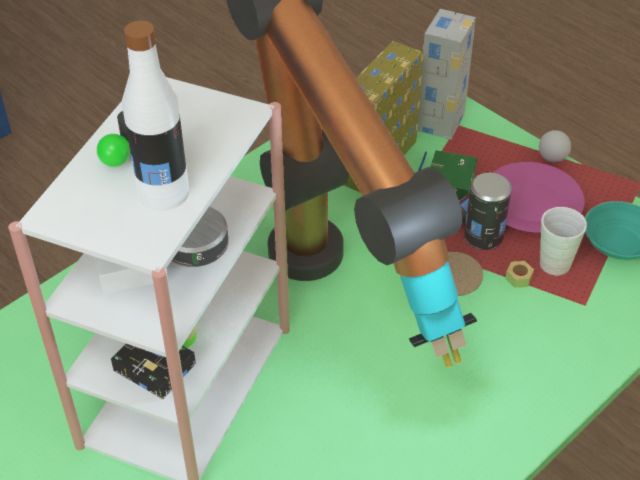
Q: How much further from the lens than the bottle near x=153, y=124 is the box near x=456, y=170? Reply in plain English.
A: The box near x=456, y=170 sits 0.8 m further back.
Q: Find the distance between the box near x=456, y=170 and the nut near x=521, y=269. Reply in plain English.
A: Approximately 0.2 m.
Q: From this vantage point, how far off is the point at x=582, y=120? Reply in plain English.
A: It's 3.5 m away.
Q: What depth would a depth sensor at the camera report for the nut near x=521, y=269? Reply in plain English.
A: Maybe 1.8 m.
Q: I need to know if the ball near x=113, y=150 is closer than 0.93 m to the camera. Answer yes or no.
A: No.
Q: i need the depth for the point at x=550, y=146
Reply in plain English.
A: Estimated at 1.9 m.
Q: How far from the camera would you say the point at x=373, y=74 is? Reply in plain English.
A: I'd estimate 1.8 m.
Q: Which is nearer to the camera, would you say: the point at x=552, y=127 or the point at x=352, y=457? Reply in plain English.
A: Going with the point at x=352, y=457.
